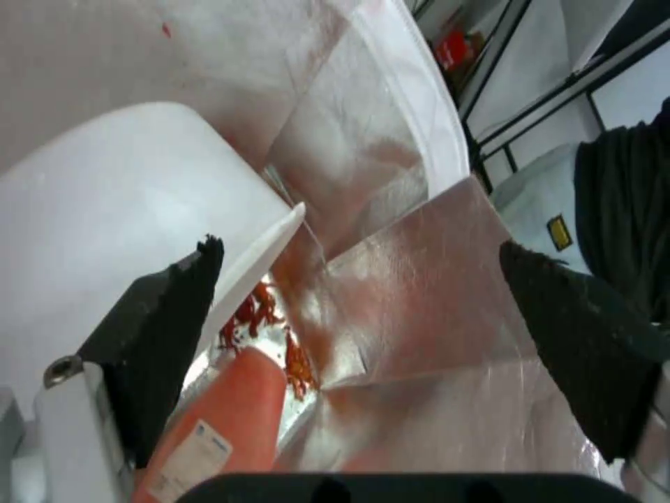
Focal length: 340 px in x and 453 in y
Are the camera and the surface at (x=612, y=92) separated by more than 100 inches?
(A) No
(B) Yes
A
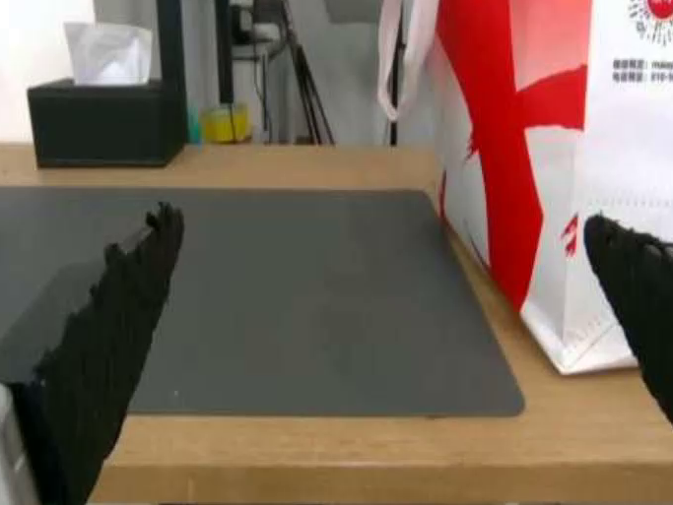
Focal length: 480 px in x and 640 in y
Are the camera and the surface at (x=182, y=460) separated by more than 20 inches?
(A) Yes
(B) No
B
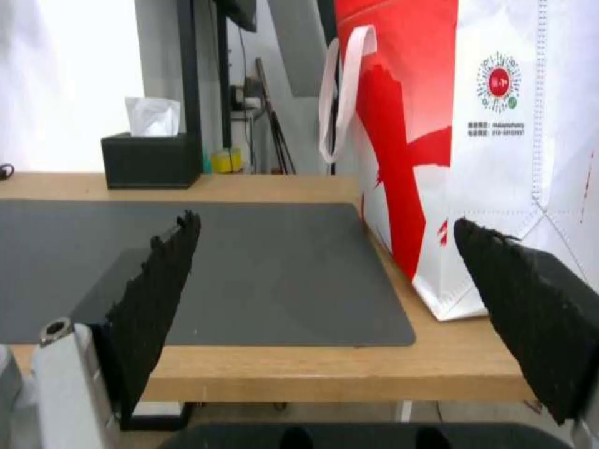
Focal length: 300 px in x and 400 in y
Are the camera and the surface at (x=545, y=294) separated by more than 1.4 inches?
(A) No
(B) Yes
B
